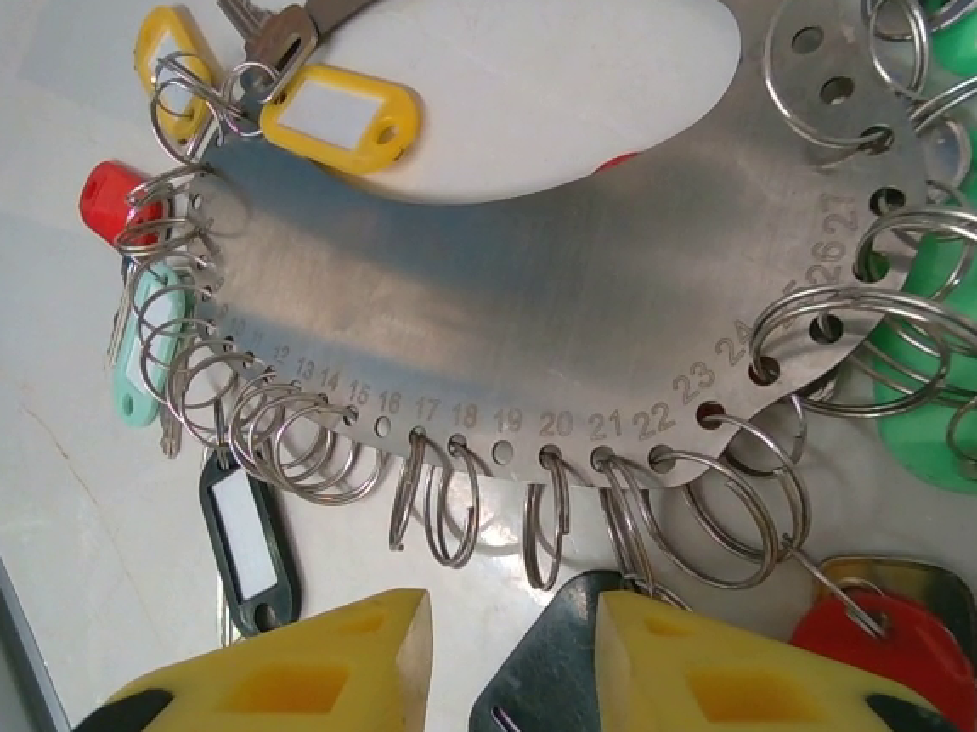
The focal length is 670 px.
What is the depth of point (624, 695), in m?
0.074
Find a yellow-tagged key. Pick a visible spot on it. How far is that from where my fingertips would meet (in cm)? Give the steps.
Where the fingertips would meet: pixel (514, 620), depth: about 9.4 cm
Yellow-tagged key: pixel (335, 118), depth: about 15.4 cm
Forward = object depth - fingertip depth = 15.4 - 9.4 = 6.0 cm
Right of the fingertips: about -4.1 cm
Down from the fingertips: about -9.5 cm
Total distance = sqrt(forward^2 + right^2 + down^2) = sqrt(6.0^2 + (-4.1)^2 + (-9.5)^2) = 12.0 cm
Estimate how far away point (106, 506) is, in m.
0.199
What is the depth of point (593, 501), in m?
0.115
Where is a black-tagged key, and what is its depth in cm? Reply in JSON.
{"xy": [257, 568], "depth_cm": 15.7}
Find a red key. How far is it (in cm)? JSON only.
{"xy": [106, 211], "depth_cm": 20.5}
